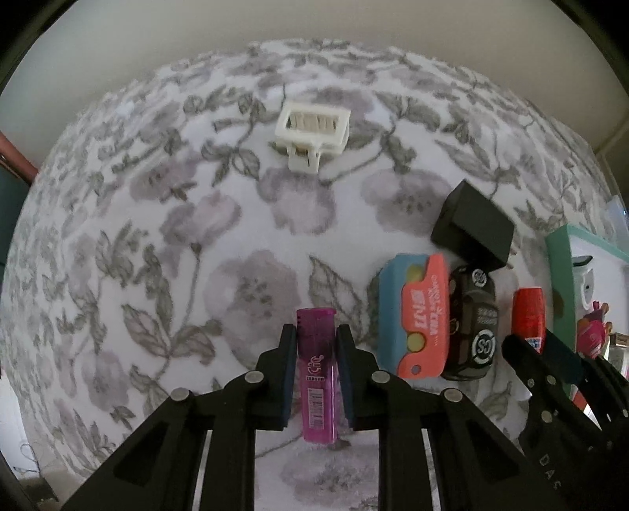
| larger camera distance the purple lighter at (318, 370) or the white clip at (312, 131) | white clip |
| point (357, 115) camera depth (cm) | 17.5 |
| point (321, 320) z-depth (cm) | 11.4 |
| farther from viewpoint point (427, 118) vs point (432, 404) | point (427, 118) |
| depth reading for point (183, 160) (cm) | 17.3 |
